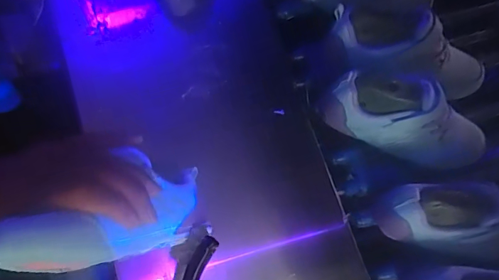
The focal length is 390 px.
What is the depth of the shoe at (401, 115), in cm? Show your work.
Edge pixels: (330, 88), (485, 152)
Physical size across the line of sight: about 18.9 cm
Size in pixels = sqrt((485 - 330)^2 + (152 - 88)^2) = 168 px
Distance from the camera = focal length * physical size / size in pixels = 390 * 18.9 / 168 = 43.9 cm
